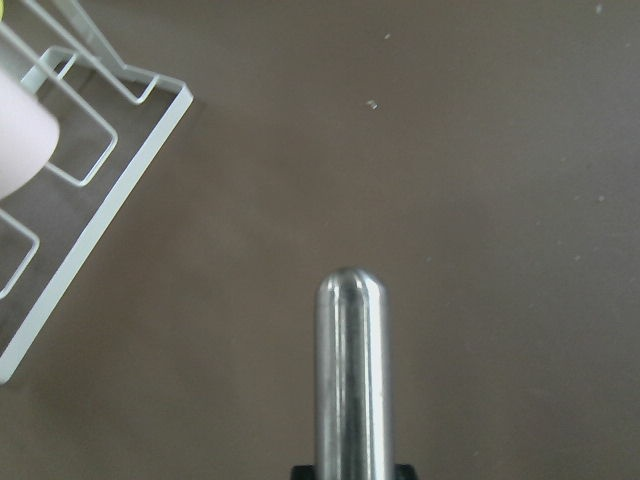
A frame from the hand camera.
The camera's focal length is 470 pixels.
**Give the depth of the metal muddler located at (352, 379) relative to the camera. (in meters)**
About 0.103 m.

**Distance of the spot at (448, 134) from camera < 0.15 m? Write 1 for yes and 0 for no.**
0

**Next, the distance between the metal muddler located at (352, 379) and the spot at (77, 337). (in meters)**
About 0.226 m.

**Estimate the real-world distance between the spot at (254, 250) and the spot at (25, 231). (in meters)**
About 0.153 m.

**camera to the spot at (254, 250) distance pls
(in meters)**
About 0.279 m.

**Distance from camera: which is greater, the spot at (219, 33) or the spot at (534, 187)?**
The spot at (219, 33).

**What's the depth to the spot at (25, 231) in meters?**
About 0.300 m.

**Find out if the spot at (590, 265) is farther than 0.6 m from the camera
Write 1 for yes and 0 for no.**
0

